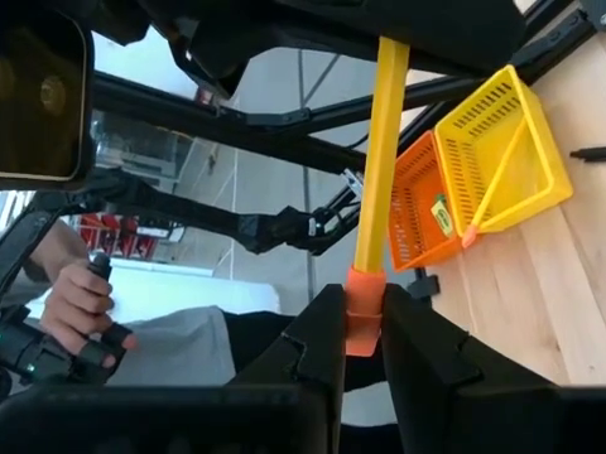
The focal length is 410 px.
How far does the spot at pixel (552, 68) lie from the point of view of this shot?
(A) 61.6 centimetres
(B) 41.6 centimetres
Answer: (B)
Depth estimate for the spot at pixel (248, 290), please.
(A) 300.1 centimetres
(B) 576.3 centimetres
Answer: (A)
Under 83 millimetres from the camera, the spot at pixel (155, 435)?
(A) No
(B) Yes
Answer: (B)
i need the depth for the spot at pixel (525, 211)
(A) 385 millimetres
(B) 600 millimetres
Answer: (A)
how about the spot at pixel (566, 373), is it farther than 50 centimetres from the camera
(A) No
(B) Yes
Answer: (A)
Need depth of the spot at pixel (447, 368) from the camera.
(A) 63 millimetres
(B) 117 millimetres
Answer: (A)
